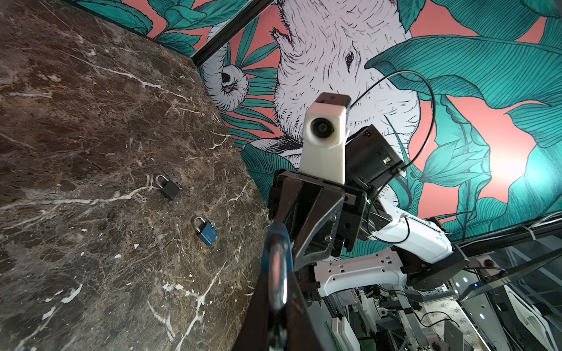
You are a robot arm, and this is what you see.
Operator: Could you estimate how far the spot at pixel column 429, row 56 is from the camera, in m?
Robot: Somewhere near 0.586m.
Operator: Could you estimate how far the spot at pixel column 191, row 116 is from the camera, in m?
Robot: Somewhere near 0.582m.
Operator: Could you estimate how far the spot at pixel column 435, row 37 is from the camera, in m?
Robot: Somewhere near 0.575m.
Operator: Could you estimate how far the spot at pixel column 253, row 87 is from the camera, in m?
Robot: Somewhere near 0.762m.
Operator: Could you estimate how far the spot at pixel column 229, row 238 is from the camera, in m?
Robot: Somewhere near 0.506m.
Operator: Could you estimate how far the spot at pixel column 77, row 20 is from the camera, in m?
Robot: Somewhere near 0.387m.
